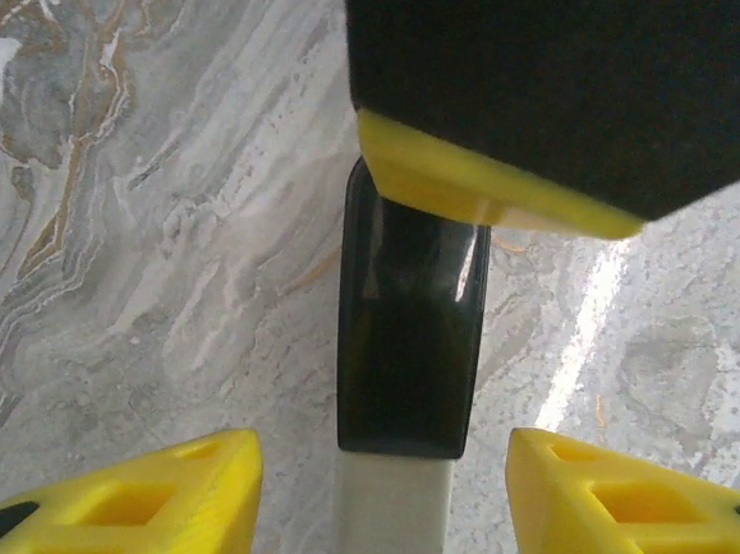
At what distance from the camera does the spot at 60,102 appear (inches)? No need to be exact. Spell it out. Answer: six inches
Tell me: the spot at 41,369 or the stapler at 409,345, which is nearer the camera? Answer: the stapler at 409,345
Please report the distance between the lens and the spot at 148,125. Measure in inches. No need to be exact. Spell it out. Answer: six inches
